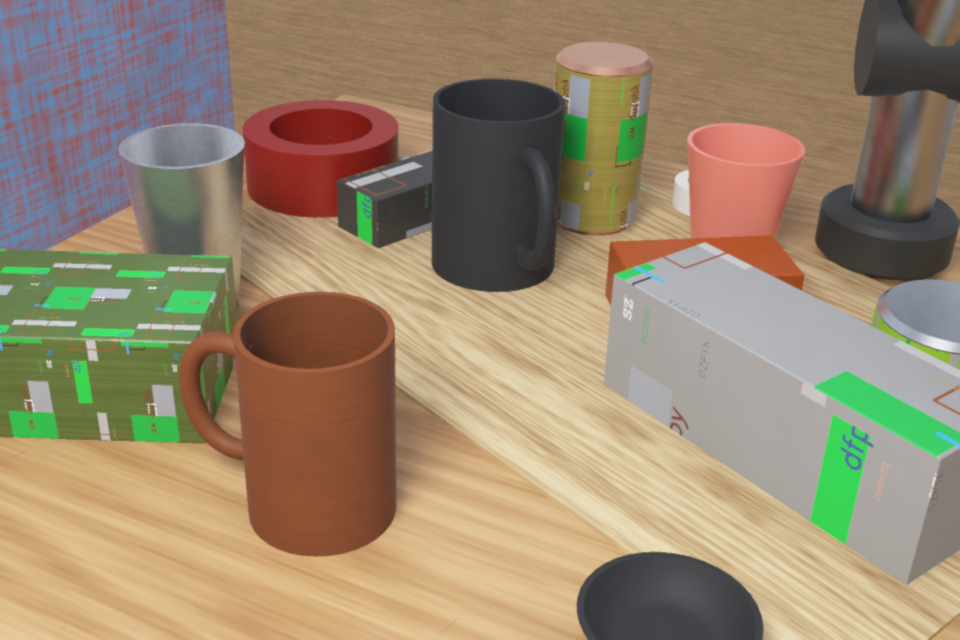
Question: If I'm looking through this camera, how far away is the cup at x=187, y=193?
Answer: Approximately 66.7 cm.

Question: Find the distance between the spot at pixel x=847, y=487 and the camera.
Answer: The depth is 54.4 cm.

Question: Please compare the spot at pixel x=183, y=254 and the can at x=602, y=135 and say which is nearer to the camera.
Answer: The spot at pixel x=183, y=254, I think.

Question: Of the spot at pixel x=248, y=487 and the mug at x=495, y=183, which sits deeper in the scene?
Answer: My answer is the mug at x=495, y=183.

